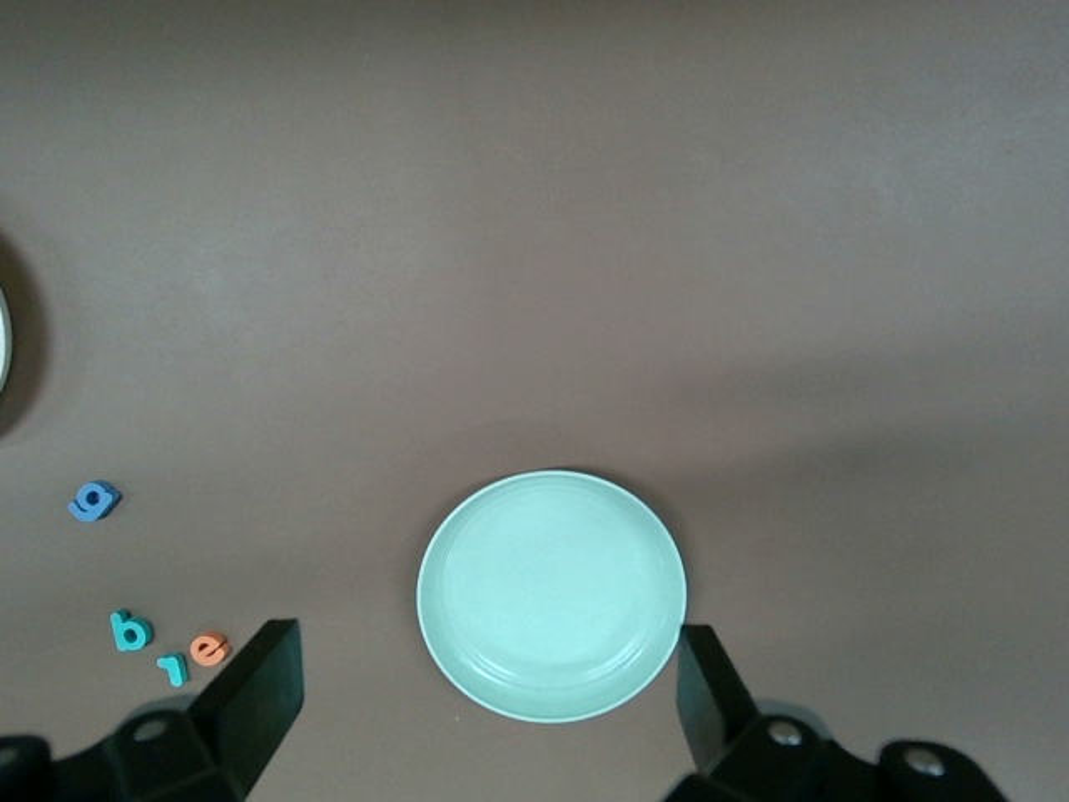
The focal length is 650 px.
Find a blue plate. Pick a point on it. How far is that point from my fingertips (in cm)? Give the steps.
Where the fingertips would meet: at (496, 639), depth ≈ 16.4 cm
Blue plate: at (552, 593), depth ≈ 49.6 cm
Ahead = object depth − fingertip depth = 49.6 − 16.4 = 33.2 cm
Right of the fingertips ≈ 2.1 cm
Down from the fingertips ≈ 8.6 cm
Straight-line distance = √(ahead² + right² + down²) = √(33.2² + 2.1² + 8.6²) = 34.4 cm
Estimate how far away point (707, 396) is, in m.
0.474
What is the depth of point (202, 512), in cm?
49.2
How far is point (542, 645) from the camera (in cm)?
50.2
